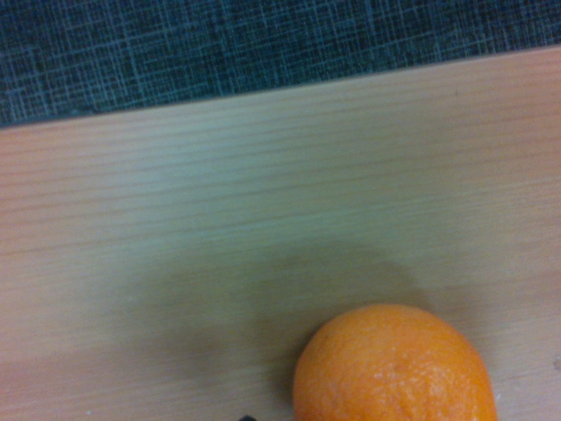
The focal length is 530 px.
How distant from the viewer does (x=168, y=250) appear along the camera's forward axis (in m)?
0.132

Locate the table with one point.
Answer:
[263, 219]

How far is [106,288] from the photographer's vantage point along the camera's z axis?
132 mm

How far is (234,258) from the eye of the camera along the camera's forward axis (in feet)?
0.439

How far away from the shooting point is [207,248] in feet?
0.436

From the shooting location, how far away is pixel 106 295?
132 mm

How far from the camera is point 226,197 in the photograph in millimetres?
132

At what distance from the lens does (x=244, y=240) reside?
13.4 cm

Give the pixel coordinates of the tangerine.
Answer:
[395,365]

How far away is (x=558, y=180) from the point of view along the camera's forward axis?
0.138 metres
